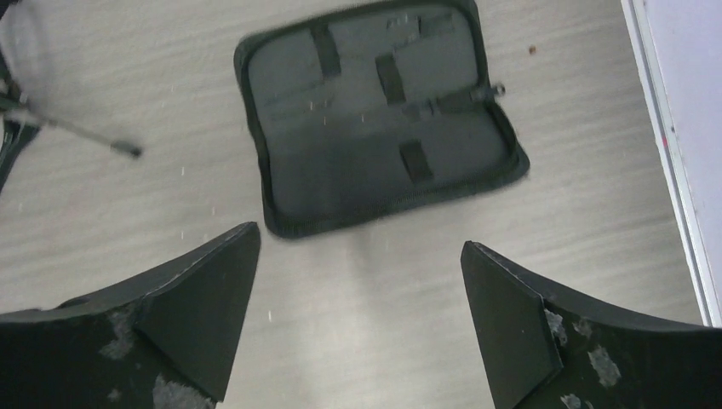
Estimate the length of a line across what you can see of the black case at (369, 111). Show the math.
True size ≈ 21.5 cm
Edges: (255, 141), (489, 81)
Size in the image = √((489 - 255)² + (141 - 81)²) = 242 px
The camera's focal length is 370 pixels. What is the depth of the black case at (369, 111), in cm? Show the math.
Depth = focal length · true size / size in the image = 370 · 21.5 / 242 = 32.9 cm
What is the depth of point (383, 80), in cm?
32.7
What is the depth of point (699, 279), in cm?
32.6
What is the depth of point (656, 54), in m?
0.333
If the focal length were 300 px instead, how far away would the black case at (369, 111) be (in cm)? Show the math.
Depth = focal length · true size / size in the image = 300 · 21.5 / 242 = 26.7 cm
